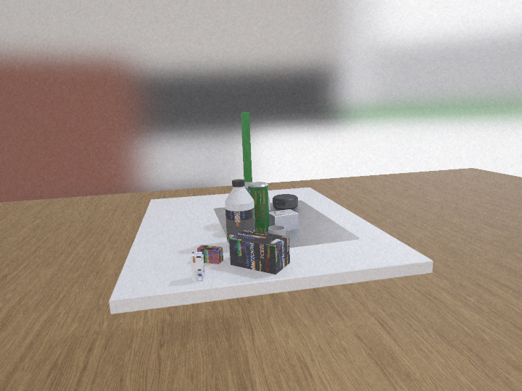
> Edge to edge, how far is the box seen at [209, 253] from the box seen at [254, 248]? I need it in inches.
1
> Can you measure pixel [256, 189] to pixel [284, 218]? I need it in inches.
5
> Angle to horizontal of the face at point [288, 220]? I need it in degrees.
90
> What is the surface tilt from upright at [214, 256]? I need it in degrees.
0
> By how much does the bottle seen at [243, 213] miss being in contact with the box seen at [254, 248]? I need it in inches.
1
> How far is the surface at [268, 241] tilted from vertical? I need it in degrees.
89
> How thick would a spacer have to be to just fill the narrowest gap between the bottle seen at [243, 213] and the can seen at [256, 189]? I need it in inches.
2
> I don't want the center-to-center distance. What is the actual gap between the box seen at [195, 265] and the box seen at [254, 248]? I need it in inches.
3
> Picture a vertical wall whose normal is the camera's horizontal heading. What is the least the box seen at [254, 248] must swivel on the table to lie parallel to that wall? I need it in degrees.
30
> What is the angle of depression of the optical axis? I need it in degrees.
13
